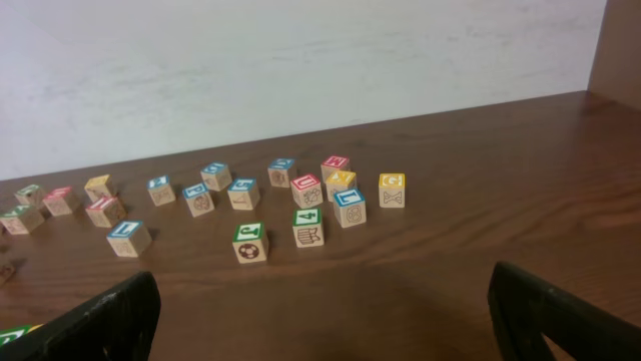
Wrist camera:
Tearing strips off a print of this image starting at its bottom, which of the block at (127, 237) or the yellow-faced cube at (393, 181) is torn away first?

the block

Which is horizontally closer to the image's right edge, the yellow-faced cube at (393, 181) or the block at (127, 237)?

the yellow-faced cube

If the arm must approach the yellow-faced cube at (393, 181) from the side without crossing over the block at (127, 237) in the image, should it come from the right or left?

right

